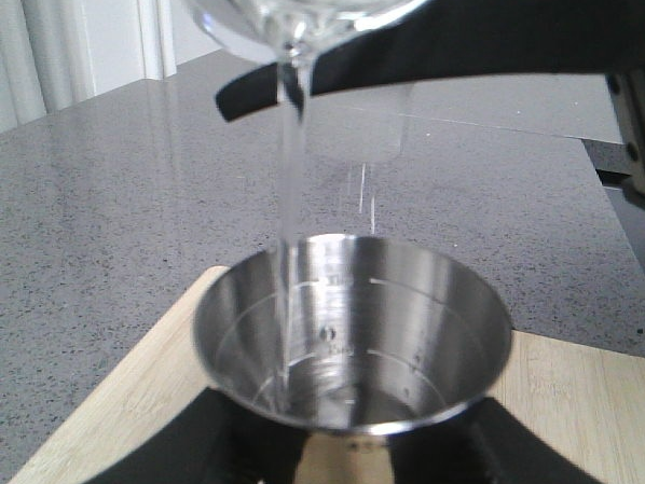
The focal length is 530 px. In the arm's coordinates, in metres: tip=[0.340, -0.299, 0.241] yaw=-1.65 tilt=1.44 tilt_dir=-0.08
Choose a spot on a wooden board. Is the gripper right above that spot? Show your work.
Wooden board: at (612, 411)
Where the gripper would land: (343, 376)
Gap right in the picture ≈ 0.136 m
Gap up in the picture ≈ 0.101 m (as if seen from straight overhead; perspective puts the point's pixel below the landing spot)
Picture right, in the arm's axes = (cos(yaw), sin(yaw)) = (cos(-1.65), sin(-1.65)) = (-0.079, -0.997)
Picture up, in the arm's axes = (-sin(yaw), cos(yaw)) = (0.997, -0.079)
Move = gap right × picture right + gap up × picture up = 0.136 × (-0.079, -0.997) + 0.101 × (0.997, -0.079) = (0.090, -0.144) m
Target = tip + move = (0.340, -0.299) + (0.090, -0.144) = (0.430, -0.443) m
Length of the move = √(0.090² + (-0.144)²) = 0.170 m
Lined up (within 0.02 m)? 0.170 ≥ 0.02, so no
